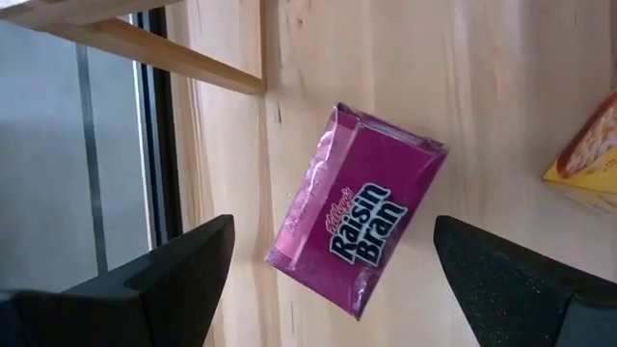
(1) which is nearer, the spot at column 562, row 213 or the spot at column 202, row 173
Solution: the spot at column 562, row 213
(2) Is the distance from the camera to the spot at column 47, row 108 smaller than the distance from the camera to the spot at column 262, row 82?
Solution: no
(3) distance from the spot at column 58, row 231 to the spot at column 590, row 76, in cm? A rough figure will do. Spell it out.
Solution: two hundred ten centimetres
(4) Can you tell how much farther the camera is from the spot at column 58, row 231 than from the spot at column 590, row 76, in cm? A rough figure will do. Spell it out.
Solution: one hundred forty-four centimetres
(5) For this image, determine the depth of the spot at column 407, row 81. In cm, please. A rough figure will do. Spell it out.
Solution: twenty-two centimetres
